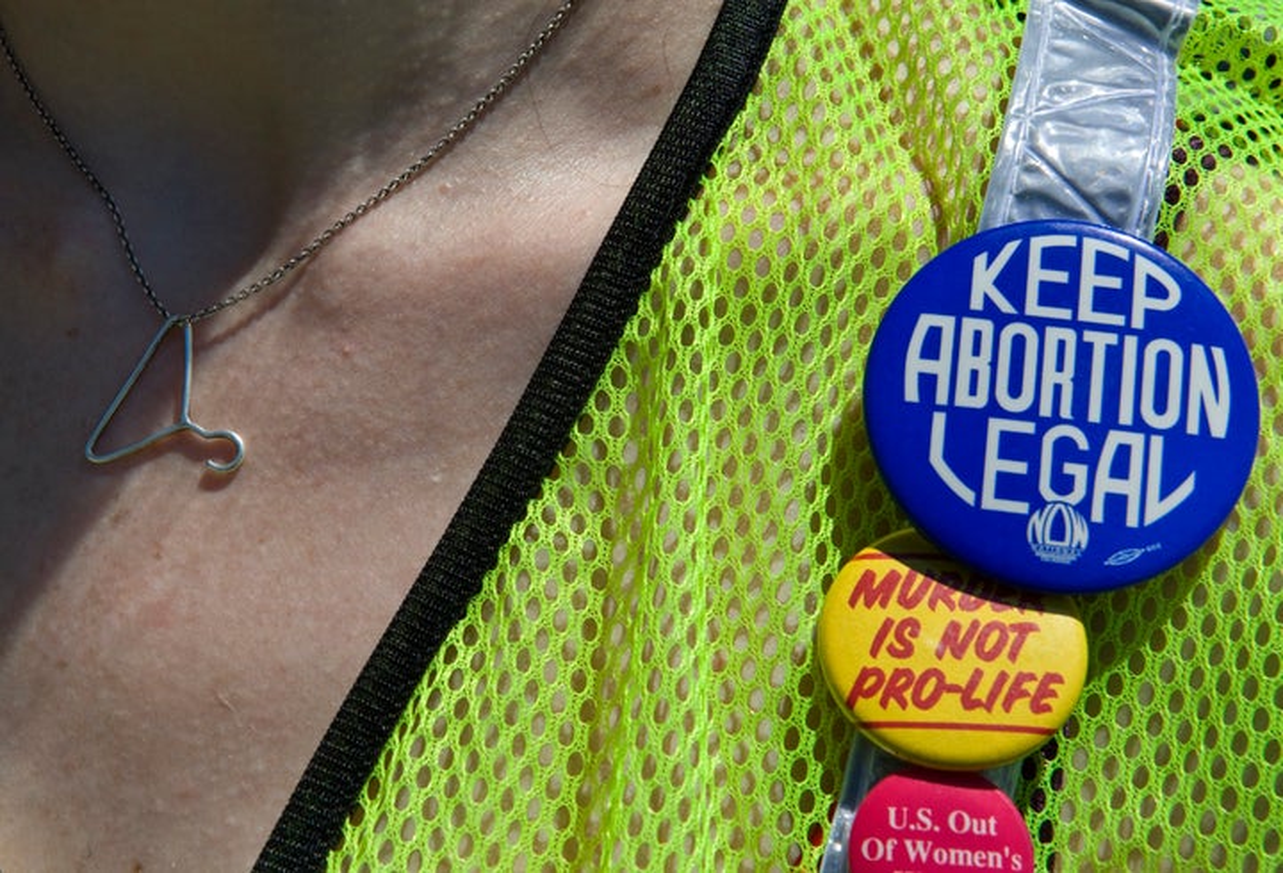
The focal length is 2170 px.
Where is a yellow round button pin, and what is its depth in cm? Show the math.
Location: (948, 656)
Edge pixels: (824, 606), (1073, 706)
Span in pixels = √((1073 − 824)² + (706 − 606)²) = 268 px
Actual span ≈ 3.8 cm
Depth = focal length × actual span ÷ span in pixels = 2170 × 3.8 ÷ 268 = 30.8 cm
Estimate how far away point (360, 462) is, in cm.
36.1
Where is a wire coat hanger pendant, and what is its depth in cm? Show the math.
Location: (182, 410)
Edge pixels: (145, 351), (214, 471)
Span in pixels = √((214 − 145)² + (471 − 351)²) = 138 px
Actual span ≈ 2.4 cm
Depth = focal length × actual span ÷ span in pixels = 2170 × 2.4 ÷ 138 = 37.7 cm
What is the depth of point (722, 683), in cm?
32.0
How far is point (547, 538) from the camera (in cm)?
33.1
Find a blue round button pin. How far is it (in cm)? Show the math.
Location: (1061, 407)
Edge pixels: (875, 335), (1246, 474)
Span in pixels = √((1246 − 875)² + (474 − 335)²) = 396 px
Actual span ≈ 5.6 cm
Depth = focal length × actual span ÷ span in pixels = 2170 × 5.6 ÷ 396 = 30.7 cm
